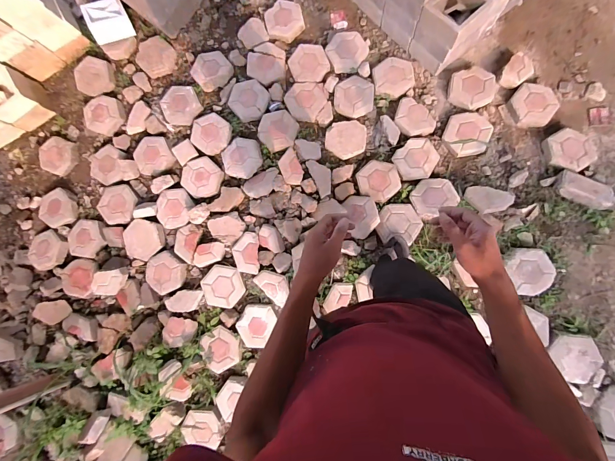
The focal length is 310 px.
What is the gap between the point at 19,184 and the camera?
5.951 feet

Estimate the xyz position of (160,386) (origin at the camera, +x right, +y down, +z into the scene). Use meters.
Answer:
(-0.675, 0.715, 1.414)

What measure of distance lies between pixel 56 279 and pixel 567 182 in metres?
2.562

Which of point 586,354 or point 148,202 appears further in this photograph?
point 148,202

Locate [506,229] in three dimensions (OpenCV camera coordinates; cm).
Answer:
(90.3, -0.3, 139.5)

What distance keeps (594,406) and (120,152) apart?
2.535 meters

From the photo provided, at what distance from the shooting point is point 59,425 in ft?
5.005

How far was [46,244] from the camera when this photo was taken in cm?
163.8

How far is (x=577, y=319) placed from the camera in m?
1.323

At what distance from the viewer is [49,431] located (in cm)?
152.1

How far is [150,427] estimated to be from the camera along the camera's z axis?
1473 millimetres

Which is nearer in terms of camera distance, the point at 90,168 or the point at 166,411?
the point at 166,411

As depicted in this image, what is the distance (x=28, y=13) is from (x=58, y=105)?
46.7 cm

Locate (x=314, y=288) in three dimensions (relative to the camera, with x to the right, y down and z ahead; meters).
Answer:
(0.010, 0.092, 0.488)

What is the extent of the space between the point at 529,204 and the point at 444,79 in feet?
2.396

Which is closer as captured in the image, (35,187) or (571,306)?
(571,306)

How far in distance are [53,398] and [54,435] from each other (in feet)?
0.539

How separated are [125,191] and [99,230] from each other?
0.826 ft

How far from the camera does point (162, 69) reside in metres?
1.719

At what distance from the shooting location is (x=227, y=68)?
5.436 feet

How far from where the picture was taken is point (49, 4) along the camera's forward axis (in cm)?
157.2
